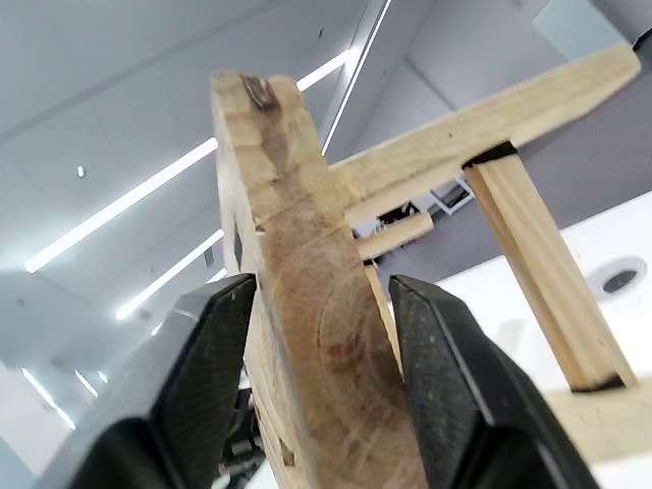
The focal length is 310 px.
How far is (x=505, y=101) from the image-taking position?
0.451ft

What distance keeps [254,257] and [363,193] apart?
0.05 m

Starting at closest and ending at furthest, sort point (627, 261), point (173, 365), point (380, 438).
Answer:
point (173, 365) < point (380, 438) < point (627, 261)

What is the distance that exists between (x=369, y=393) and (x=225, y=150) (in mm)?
95

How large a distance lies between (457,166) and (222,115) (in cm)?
10.3

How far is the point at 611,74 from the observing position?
14.5cm

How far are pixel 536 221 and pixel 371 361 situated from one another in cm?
10.8

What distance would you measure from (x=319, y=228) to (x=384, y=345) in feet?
0.13

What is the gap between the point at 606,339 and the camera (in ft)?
0.44

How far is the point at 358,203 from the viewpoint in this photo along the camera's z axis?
0.410 ft

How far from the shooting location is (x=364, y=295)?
89 mm

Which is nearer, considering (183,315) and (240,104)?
(183,315)

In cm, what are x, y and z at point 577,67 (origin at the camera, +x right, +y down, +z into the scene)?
(12.0, -9.2, 14.5)

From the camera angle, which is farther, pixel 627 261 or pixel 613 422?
pixel 627 261

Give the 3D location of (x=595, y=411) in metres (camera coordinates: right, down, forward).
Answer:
(0.117, 0.065, 0.132)

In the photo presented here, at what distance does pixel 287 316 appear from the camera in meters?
0.08

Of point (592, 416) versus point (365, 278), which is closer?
point (365, 278)

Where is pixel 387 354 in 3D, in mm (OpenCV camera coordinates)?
(18, 26, 88)

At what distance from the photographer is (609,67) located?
5.66 inches

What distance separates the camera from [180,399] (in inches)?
2.28

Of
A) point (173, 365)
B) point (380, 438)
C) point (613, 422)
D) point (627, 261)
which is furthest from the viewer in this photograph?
point (627, 261)

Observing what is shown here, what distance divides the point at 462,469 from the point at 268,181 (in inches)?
3.38

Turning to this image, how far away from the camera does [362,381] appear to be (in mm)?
83
